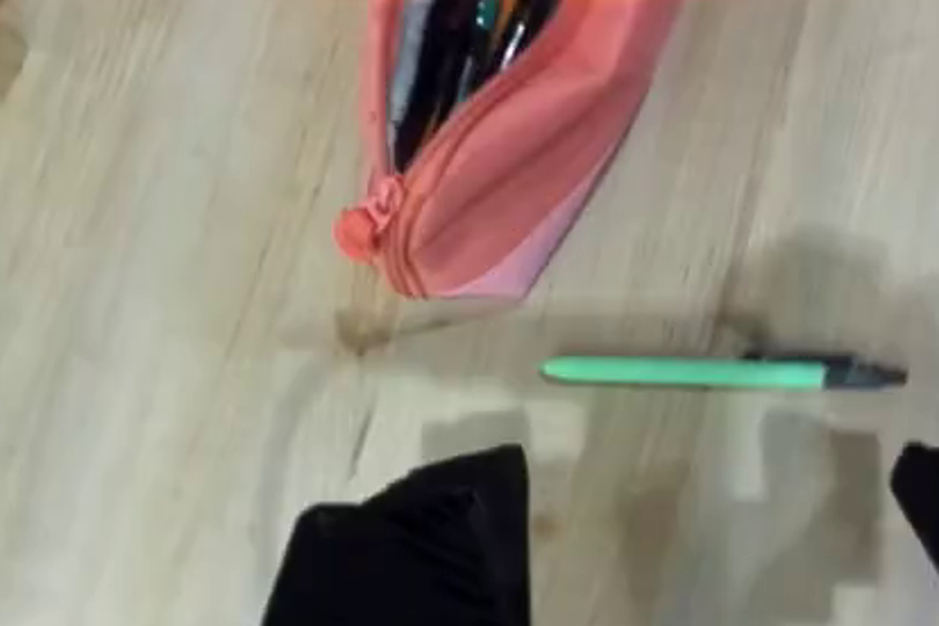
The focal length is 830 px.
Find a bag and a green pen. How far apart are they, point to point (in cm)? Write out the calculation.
Bag: pixel (457, 227), depth ≈ 29.3 cm
Green pen: pixel (760, 370), depth ≈ 33.5 cm
Difference in the image plane ≈ 12.9 cm
Depth difference = 33.5 - 29.3 = 4.2 cm
Distance = √(difference in the image plane² + depth difference²) = √(12.9² + 4.2²) = 13.6 cm
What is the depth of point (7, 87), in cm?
36.6
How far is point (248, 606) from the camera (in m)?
0.346
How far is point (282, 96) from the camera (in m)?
0.360
